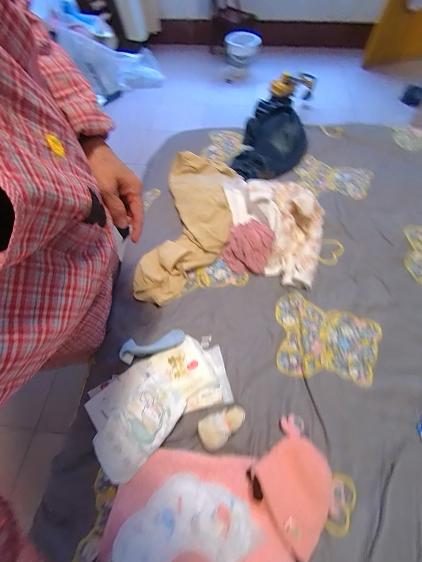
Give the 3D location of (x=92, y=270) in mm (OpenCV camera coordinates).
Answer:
(-130, -11, 269)

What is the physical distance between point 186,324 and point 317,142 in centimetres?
86.3

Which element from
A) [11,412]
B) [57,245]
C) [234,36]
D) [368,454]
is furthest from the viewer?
[234,36]

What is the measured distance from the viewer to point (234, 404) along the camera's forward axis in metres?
0.53

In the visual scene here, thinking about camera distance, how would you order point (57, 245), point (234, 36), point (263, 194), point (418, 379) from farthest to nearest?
point (234, 36) → point (263, 194) → point (418, 379) → point (57, 245)

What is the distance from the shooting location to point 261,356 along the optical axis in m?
0.60

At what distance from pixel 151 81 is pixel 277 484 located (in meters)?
2.71

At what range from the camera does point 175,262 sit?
2.333ft

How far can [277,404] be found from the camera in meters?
0.55

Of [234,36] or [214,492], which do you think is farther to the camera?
[234,36]

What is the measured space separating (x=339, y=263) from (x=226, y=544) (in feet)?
2.19

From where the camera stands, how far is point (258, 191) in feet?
2.46

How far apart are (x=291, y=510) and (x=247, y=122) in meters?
1.20

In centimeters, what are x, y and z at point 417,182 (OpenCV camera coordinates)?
(68.2, -32.5, 80.9)

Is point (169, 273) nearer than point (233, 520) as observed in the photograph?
No

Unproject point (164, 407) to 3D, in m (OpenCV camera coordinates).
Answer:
(-0.097, 0.264, 0.513)

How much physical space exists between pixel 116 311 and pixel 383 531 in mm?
709

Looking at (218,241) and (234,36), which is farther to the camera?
(234,36)

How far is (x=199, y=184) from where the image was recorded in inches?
32.35

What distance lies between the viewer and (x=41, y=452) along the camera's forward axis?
84.1 centimetres

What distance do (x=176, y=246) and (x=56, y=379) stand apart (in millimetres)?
820

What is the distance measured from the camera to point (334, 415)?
0.54 meters

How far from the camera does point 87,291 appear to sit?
26.0 centimetres
